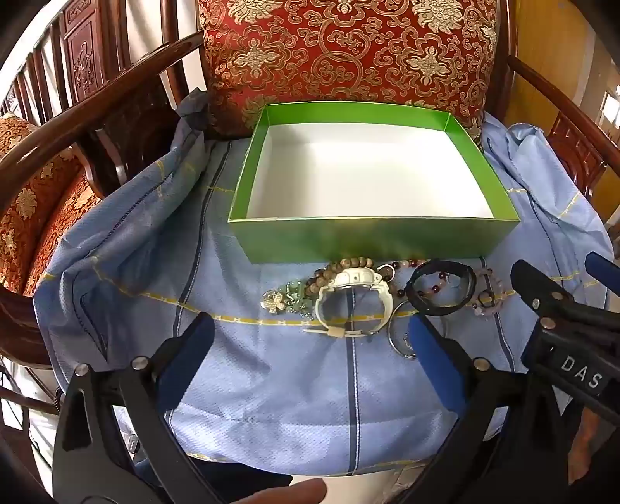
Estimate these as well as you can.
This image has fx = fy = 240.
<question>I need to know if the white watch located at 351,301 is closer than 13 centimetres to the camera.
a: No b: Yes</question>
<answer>a</answer>
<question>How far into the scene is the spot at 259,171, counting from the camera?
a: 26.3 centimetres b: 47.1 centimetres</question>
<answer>a</answer>
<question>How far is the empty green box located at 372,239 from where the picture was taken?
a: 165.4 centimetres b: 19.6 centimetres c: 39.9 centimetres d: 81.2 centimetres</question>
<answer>b</answer>
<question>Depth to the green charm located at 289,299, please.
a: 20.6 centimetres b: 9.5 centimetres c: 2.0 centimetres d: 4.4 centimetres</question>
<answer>a</answer>
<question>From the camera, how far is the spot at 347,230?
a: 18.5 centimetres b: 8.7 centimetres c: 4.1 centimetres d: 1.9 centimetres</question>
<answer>a</answer>
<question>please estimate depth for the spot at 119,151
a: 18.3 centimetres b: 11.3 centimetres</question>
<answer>a</answer>
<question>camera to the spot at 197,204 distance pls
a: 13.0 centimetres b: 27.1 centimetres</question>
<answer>b</answer>
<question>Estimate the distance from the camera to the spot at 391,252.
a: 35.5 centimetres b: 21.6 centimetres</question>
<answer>b</answer>
